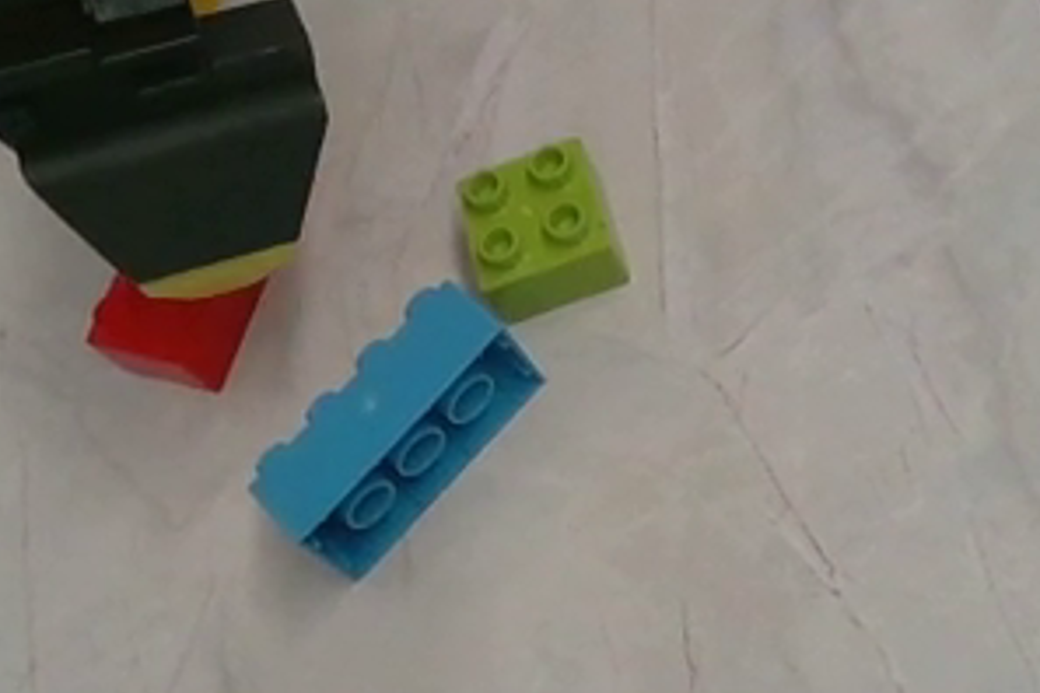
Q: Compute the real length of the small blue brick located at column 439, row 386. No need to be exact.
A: 6 centimetres
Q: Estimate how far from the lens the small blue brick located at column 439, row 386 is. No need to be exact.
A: 29 centimetres
